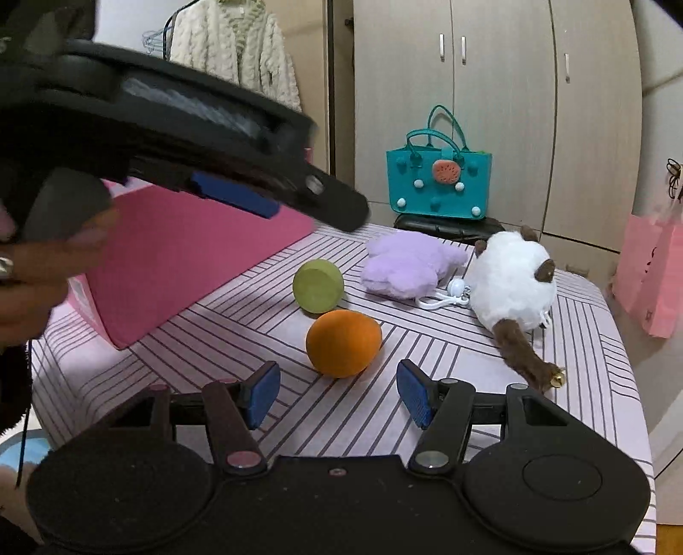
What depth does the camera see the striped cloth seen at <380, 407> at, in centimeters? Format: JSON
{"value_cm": 17.0}

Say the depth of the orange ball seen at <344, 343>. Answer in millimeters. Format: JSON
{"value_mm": 174}

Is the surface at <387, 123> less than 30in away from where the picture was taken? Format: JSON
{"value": false}

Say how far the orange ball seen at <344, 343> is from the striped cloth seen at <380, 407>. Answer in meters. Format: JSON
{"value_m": 0.043}

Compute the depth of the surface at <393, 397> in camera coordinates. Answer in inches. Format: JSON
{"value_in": 7.0}

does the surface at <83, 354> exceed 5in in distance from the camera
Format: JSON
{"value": true}

